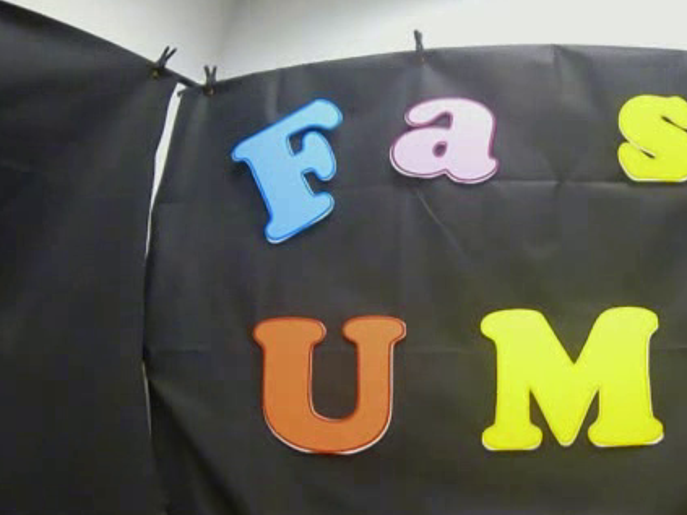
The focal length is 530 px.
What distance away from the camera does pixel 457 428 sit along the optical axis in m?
0.821

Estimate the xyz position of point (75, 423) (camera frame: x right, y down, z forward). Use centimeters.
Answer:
(-50.3, 28.8, 80.1)

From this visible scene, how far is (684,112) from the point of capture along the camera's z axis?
885mm

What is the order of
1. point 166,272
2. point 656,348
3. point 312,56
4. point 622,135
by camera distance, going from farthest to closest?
point 312,56 → point 166,272 → point 622,135 → point 656,348

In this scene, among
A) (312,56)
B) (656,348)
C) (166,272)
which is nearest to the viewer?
(656,348)

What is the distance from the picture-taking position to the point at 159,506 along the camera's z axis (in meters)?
0.881

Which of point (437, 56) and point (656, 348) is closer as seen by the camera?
point (656, 348)

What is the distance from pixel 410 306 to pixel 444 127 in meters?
0.419

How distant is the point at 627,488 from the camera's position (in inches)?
27.03

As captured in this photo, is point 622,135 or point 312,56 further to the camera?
point 312,56

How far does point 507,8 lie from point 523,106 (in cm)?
39.8

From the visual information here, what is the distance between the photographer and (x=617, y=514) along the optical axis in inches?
26.41

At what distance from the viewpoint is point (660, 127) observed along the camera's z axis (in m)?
0.892

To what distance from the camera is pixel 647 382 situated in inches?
29.58

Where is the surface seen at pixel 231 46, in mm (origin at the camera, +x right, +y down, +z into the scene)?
(-378, -714, 1421)

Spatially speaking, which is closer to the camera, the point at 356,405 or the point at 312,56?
the point at 356,405

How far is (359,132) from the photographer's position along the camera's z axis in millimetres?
1053

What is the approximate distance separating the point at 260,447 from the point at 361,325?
1.046 ft

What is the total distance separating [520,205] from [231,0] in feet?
4.188

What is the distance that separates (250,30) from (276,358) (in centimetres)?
110.5

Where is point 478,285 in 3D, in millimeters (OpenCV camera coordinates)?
(236, 54, 889)

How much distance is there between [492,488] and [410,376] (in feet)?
0.869

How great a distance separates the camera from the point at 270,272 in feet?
3.288
